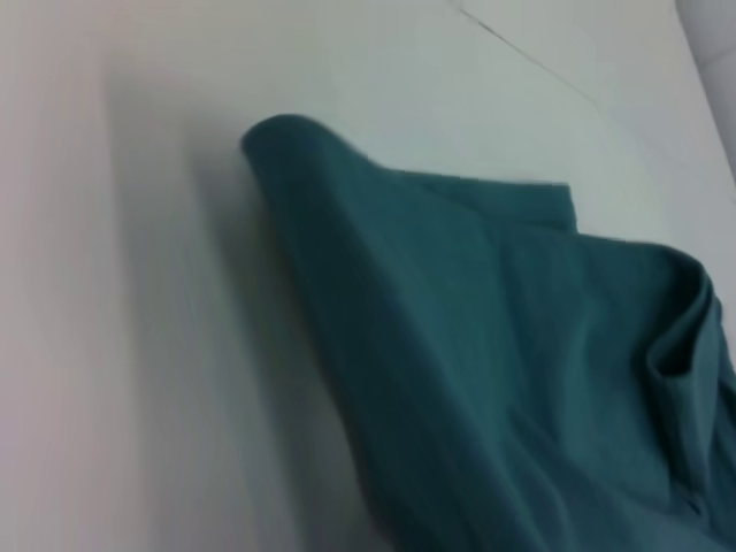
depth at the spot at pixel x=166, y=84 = 223 mm.
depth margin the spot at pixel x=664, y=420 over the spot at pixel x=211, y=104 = 161 mm.
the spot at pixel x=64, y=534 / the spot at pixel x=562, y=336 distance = 251 mm.
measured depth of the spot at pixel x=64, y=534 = 156 mm.
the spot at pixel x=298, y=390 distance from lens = 218 mm.
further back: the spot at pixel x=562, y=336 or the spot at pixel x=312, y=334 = The spot at pixel x=562, y=336.
